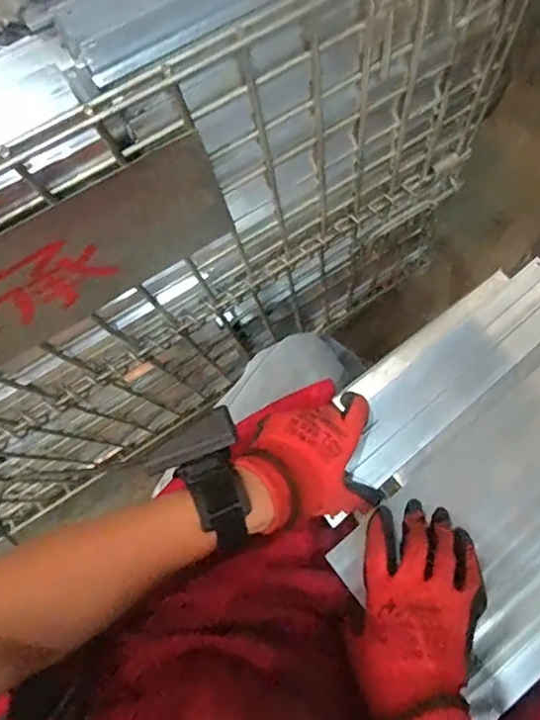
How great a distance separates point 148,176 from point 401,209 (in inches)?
16.24

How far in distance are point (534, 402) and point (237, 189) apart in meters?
0.340

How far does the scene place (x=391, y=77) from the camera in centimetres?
44.2

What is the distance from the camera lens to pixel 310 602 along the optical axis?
0.469m

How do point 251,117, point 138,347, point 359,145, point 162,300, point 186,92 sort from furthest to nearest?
point 138,347 → point 162,300 → point 359,145 → point 251,117 → point 186,92

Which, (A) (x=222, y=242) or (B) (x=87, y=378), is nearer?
(A) (x=222, y=242)

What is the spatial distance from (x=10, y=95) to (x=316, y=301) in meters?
0.562

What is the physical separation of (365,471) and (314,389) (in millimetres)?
103

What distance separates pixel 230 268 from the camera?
606mm

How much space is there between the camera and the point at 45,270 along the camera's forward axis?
0.430 meters

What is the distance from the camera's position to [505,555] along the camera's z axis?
45.3cm

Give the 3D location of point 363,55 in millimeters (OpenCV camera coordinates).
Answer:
(70, -228, 401)

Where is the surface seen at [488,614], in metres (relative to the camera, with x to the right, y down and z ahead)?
(0.178, 0.205, 0.449)

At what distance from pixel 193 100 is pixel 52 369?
0.334 m

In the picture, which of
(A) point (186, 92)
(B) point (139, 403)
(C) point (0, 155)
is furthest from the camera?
(B) point (139, 403)

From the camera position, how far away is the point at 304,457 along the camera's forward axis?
45.0 cm

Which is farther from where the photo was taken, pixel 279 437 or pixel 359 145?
pixel 359 145

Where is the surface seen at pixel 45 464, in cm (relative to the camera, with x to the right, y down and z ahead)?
(-30.4, 14.1, 82.6)

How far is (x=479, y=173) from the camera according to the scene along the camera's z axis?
3.723 ft

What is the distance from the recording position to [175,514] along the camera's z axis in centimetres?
39.6

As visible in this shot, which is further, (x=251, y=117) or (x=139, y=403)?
(x=139, y=403)

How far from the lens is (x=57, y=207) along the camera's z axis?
14.85 inches

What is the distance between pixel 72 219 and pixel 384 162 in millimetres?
329
